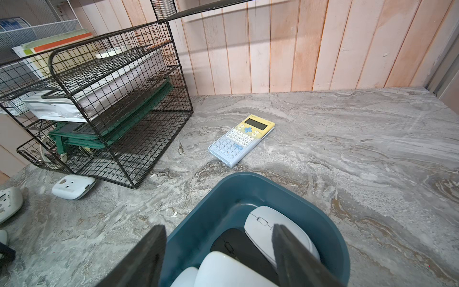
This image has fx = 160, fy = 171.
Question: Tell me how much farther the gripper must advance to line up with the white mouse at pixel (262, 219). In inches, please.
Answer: 4.0 inches

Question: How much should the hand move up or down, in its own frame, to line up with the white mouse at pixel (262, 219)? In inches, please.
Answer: down: 4.5 inches

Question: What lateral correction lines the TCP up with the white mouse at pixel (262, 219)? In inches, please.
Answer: right: 2.4 inches

